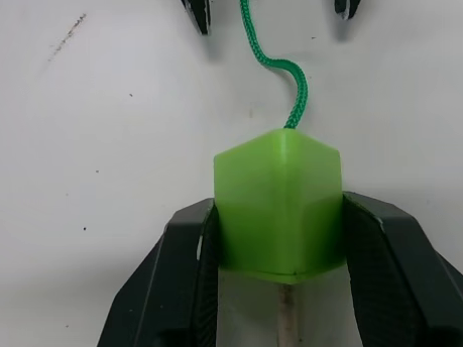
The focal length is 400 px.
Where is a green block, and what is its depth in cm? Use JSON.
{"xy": [277, 183], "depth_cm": 8.0}
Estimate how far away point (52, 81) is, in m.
0.11
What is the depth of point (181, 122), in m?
0.11
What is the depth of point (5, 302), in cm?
9.7
